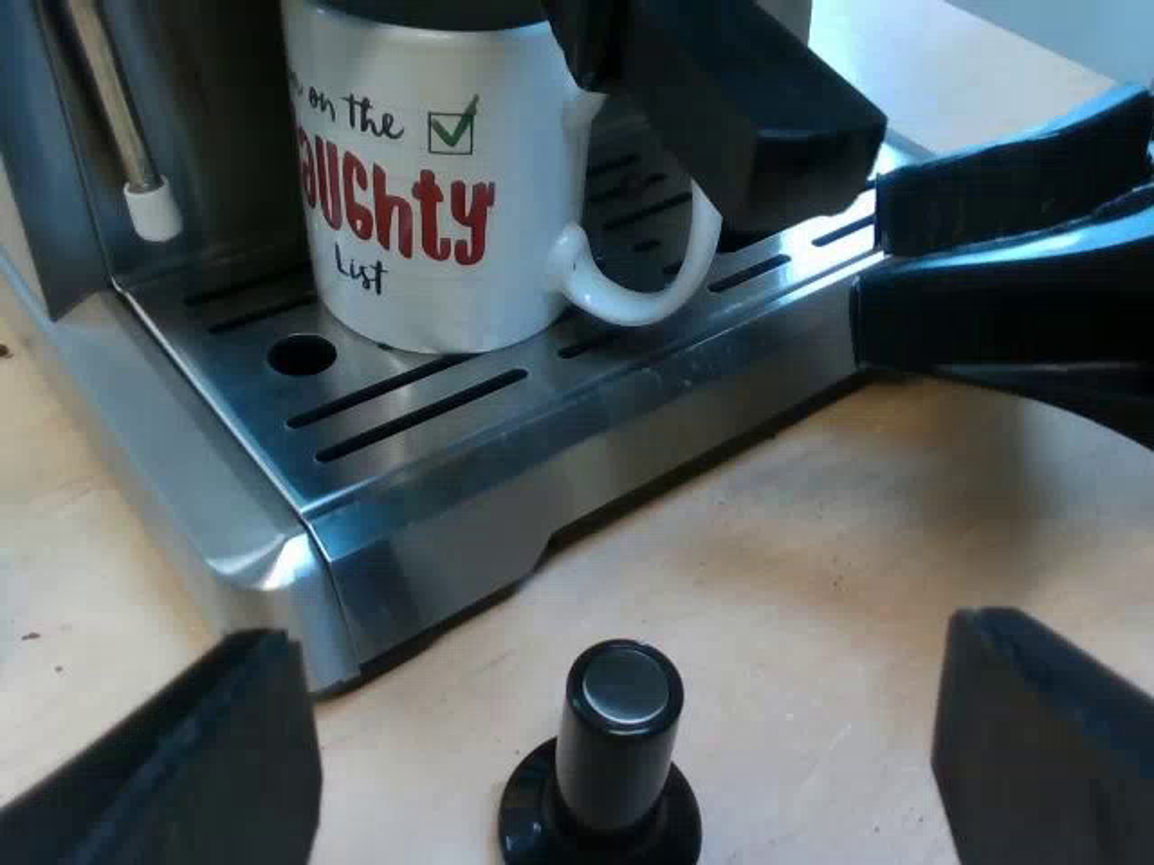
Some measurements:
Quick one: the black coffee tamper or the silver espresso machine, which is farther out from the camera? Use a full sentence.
Checking the silver espresso machine against the black coffee tamper, the farther from the camera turns out to be the silver espresso machine.
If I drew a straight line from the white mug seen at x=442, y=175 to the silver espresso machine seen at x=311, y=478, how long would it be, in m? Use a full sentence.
The 3D distance between the white mug seen at x=442, y=175 and the silver espresso machine seen at x=311, y=478 comes to 0.082 meters.
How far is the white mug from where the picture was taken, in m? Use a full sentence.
The picture puts the white mug at a depth of 0.272 meters.
